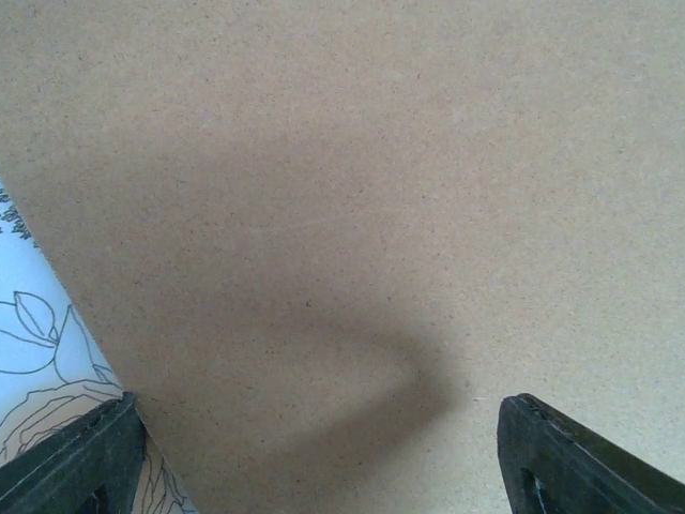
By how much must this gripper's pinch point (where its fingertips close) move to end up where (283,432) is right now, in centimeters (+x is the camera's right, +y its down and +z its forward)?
(-0.8, 0.4, 0.6)

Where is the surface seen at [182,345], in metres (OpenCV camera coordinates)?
(-0.034, 0.019, 0.096)

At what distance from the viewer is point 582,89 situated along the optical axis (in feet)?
0.441

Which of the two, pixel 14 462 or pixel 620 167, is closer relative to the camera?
pixel 14 462

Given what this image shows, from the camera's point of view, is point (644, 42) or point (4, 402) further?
point (644, 42)

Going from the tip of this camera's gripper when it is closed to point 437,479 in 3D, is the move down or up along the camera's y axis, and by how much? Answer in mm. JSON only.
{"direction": "down", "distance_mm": 19}

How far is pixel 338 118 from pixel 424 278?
0.144 feet

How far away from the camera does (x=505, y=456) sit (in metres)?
0.094

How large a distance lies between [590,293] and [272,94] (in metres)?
0.099

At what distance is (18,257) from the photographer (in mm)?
90

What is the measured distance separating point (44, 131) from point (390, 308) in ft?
0.279

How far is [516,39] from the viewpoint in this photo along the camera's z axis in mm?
129

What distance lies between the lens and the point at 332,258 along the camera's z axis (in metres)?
0.107

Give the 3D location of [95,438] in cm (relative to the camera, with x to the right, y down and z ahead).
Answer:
(-4.1, 3.0, 7.3)

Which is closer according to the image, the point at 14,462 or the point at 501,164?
the point at 14,462

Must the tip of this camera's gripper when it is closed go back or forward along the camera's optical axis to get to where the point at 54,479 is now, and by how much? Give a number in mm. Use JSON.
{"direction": "back", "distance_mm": 33}

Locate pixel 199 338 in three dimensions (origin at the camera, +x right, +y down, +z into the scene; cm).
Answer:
(-3.1, 1.8, 9.7)

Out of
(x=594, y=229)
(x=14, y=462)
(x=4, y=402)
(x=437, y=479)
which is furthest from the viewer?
(x=594, y=229)

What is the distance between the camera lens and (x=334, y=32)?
0.370ft

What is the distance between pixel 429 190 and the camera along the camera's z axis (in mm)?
117

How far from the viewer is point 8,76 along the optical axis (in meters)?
0.090

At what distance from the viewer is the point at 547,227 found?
0.416 feet

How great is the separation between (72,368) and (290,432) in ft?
0.158

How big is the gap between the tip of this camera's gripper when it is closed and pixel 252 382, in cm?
1.7

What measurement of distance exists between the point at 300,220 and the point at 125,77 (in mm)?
49

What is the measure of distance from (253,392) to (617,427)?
0.325 ft

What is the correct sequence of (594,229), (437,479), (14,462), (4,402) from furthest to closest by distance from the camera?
(594,229)
(437,479)
(4,402)
(14,462)
